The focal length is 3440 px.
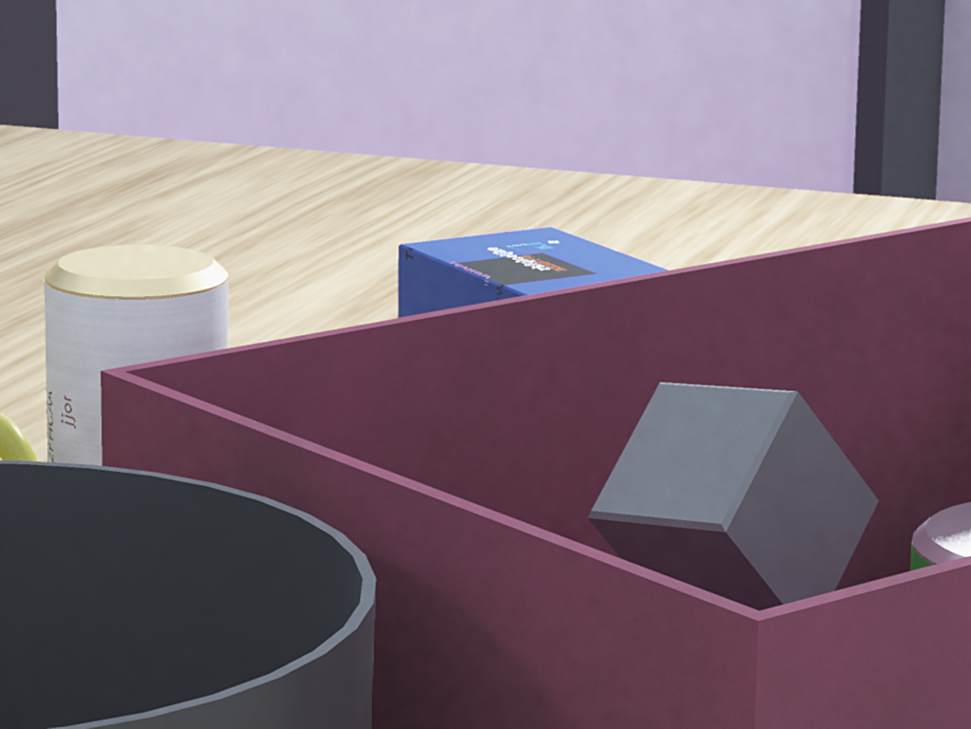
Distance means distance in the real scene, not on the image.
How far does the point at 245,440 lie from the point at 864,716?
0.20m

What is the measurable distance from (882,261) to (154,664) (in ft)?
1.12

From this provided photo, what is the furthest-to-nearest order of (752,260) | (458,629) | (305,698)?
(752,260)
(458,629)
(305,698)

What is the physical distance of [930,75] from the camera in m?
3.85

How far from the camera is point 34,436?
1306mm

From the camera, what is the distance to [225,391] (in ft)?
3.13

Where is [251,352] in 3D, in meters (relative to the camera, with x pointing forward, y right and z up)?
(0.958, -0.065, 0.003)

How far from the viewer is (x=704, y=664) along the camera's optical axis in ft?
2.47

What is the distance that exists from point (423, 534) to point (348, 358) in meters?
0.16

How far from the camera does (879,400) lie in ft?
3.69

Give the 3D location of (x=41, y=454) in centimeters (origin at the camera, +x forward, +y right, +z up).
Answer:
(128.3, -16.6, -3.3)

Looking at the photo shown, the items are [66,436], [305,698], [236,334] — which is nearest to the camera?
[305,698]

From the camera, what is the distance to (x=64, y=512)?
863mm

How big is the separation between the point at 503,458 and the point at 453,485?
20 mm

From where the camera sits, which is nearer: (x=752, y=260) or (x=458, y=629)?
(x=458, y=629)

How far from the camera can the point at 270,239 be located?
5.387ft

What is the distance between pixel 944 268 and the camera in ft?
3.71

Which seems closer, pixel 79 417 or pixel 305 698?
pixel 305 698

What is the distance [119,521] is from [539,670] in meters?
0.12

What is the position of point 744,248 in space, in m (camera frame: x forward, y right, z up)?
(1.637, 0.124, 0.055)

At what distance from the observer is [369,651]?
2.495ft

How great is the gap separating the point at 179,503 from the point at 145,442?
0.236 ft
